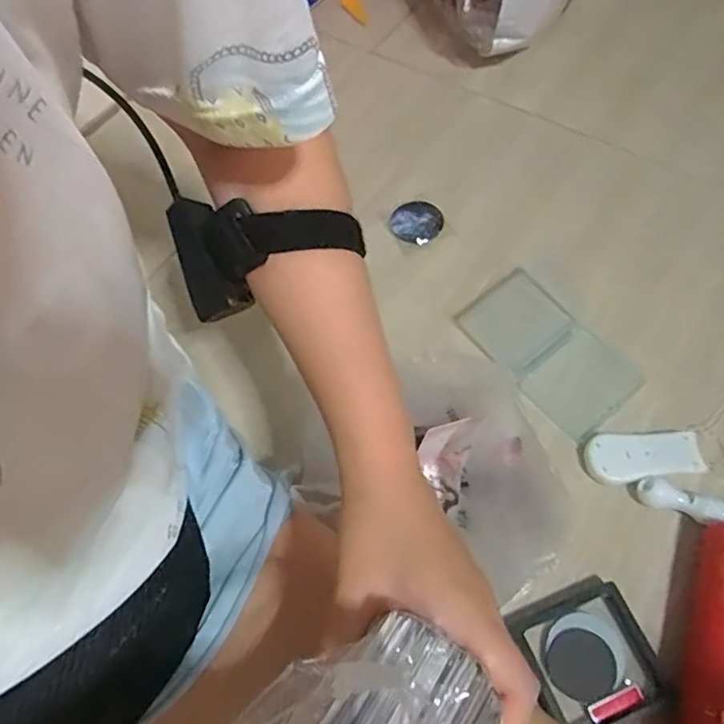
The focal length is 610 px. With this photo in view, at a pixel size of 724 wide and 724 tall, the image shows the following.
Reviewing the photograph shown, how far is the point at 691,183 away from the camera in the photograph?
0.675 metres

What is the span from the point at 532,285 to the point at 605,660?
0.349 m

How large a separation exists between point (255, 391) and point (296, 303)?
0.296 metres

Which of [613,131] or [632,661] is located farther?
[613,131]

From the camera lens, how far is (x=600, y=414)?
556 millimetres

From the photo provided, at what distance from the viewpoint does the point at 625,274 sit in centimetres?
63.4

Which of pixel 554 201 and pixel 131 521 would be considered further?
pixel 554 201

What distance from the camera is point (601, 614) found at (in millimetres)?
477

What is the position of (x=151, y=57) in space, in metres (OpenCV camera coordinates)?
(-0.078, -0.113, 0.228)

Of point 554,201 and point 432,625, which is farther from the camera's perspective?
point 554,201

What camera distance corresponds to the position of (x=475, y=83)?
30.92 inches

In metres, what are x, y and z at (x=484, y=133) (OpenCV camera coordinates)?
(0.148, -0.276, 0.741)

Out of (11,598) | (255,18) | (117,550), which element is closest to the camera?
(255,18)

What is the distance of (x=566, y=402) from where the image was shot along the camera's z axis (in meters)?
0.562

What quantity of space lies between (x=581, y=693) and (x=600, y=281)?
1.257 ft

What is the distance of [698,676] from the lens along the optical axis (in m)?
0.428

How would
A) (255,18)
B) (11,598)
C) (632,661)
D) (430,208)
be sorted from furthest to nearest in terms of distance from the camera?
(430,208) > (632,661) > (11,598) > (255,18)

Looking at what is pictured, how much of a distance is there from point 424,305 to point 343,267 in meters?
0.311

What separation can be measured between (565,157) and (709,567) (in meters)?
0.470

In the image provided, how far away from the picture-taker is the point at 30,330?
18.2cm

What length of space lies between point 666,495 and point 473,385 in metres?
0.183

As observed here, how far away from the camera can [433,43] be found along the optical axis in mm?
824

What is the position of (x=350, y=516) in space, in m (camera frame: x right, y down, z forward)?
(-0.006, 0.073, 0.292)
